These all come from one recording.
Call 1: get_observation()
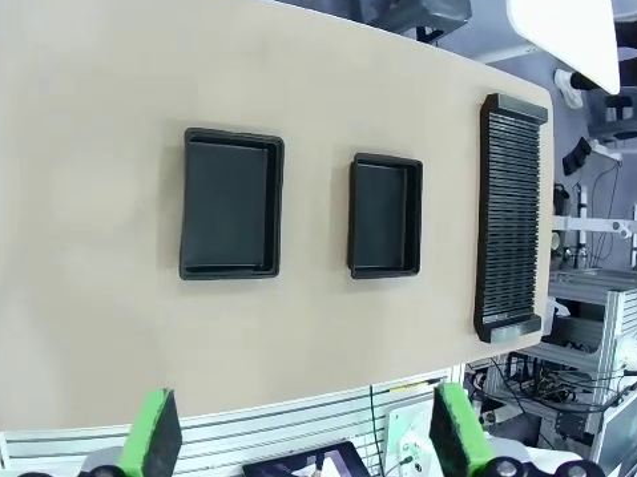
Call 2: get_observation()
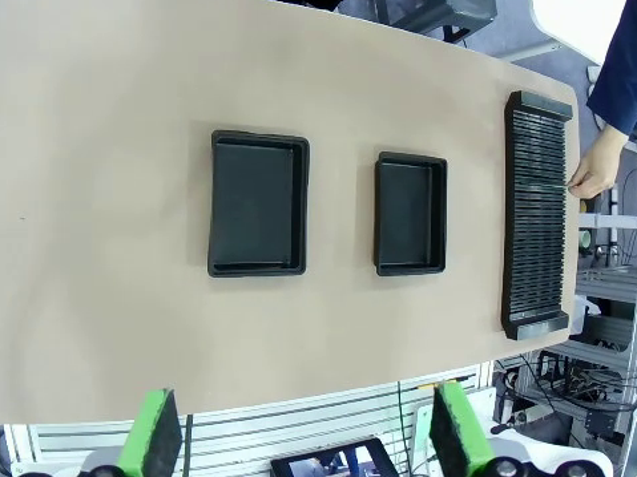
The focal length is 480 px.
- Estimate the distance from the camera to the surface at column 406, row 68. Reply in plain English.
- Looks like 0.757 meters.
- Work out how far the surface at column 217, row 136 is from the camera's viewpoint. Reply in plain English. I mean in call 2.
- Around 0.596 meters.
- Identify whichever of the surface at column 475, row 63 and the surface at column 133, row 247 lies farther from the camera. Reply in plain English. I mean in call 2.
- The surface at column 475, row 63.
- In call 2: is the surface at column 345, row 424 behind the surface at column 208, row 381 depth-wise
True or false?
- True
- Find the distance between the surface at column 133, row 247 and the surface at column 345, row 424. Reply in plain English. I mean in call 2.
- Somewhere around 0.567 meters.
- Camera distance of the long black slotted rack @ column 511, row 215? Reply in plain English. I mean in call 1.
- The depth is 0.914 meters.
